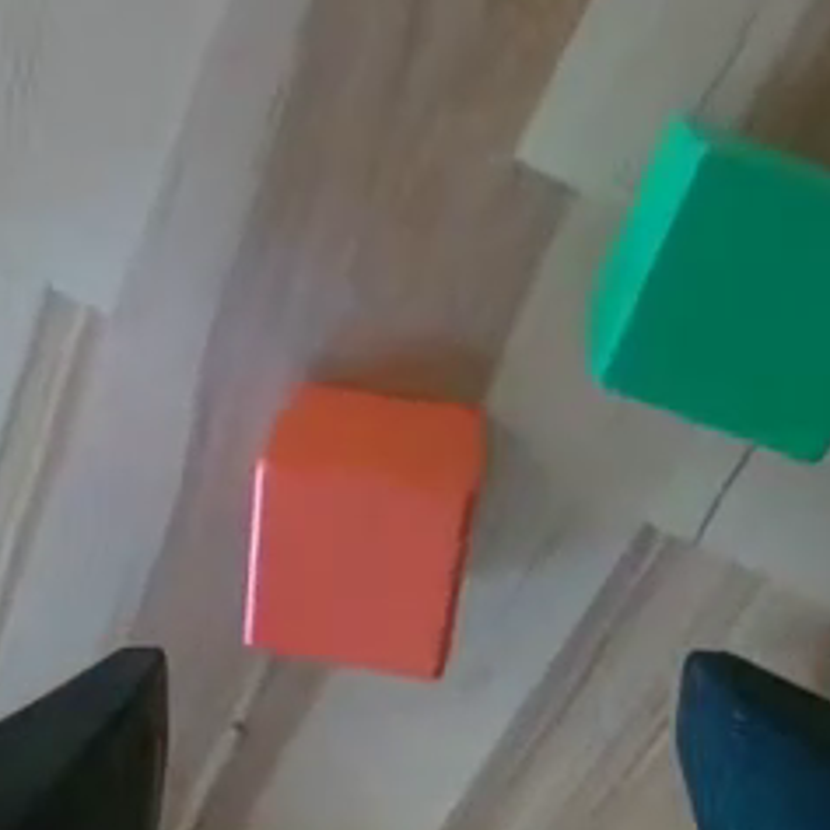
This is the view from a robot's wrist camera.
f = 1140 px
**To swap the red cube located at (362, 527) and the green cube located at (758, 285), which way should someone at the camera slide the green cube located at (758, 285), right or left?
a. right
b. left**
b. left

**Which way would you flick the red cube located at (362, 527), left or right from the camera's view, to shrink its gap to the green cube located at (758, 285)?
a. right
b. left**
a. right

